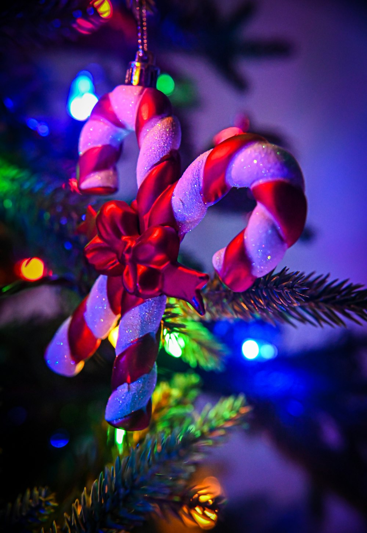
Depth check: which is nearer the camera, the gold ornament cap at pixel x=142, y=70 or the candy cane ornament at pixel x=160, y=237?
the candy cane ornament
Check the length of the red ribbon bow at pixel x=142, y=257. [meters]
0.039 m
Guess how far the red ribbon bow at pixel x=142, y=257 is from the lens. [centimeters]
13.3 cm
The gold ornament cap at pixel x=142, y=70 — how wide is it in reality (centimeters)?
1.0 cm
